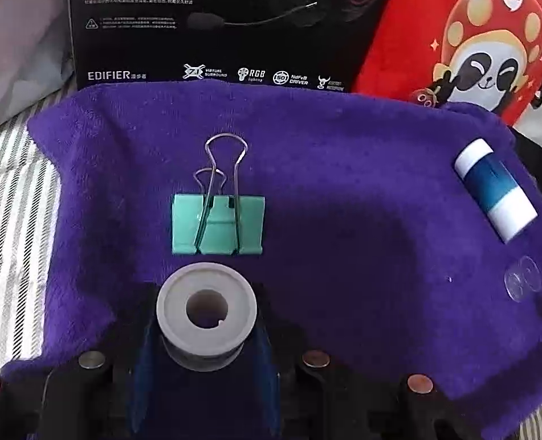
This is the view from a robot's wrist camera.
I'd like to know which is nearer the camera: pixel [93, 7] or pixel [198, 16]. pixel [93, 7]
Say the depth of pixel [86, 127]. 13.9 cm
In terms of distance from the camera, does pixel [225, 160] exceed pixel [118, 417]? yes
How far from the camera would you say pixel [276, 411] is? 7.1 cm
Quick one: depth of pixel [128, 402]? 6.6 cm
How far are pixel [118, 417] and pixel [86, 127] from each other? 12.7 cm
